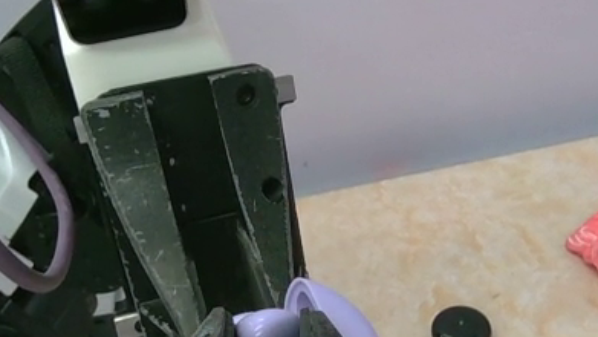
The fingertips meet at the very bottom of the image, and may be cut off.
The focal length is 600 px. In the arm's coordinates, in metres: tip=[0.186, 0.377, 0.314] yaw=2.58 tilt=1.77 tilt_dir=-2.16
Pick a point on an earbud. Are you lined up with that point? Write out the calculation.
Earbud: pixel (268, 334)
Going straight down, the gripper lands: below the picture
Offset right in the picture ≈ -0.001 m
Offset up in the picture ≈ -0.009 m (as if seen from straight overhead; perspective puts the point's pixel above the landing spot)
Picture right, in the arm's axes = (cos(yaw), sin(yaw)) = (cos(2.58), sin(2.58)) = (-0.846, 0.533)
Picture up, in the arm's axes = (-sin(yaw), cos(yaw)) = (-0.533, -0.846)
Move = offset right × picture right + offset up × picture up = -0.001 × (-0.846, 0.533) + (-0.009) × (-0.533, -0.846) = (0.006, 0.007) m
Goal = tip + move = (0.186, 0.377) + (0.006, 0.007) = (0.192, 0.384) m
Length of the move = √(0.006² + 0.007²) = 0.009 m
Lined up (within 0.02 m)? 0.009 < 0.02, so yes
